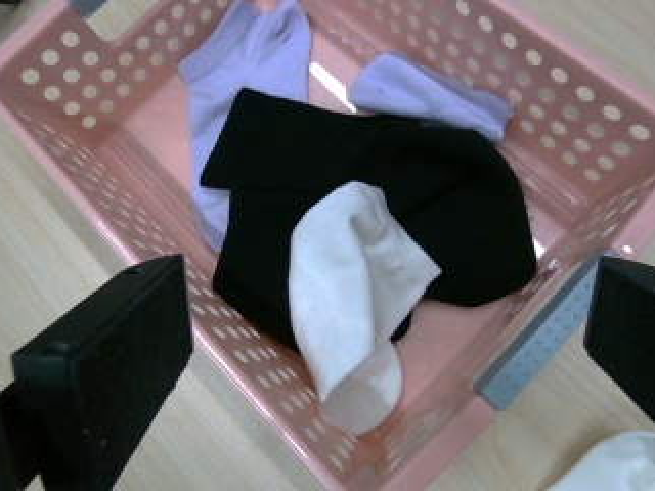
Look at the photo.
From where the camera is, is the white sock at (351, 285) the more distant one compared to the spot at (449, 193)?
no
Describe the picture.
Lavender, black and white socks lie in a pink plastic basket on a pale wood-grain surface, with black gripper jaws at either side.
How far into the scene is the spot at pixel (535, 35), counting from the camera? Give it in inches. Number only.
7.9
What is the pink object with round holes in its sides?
A plastic basket
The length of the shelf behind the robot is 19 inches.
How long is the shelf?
19 inches
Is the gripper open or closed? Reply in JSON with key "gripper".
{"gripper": "open"}
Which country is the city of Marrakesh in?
Marrakesh is in Morocco.
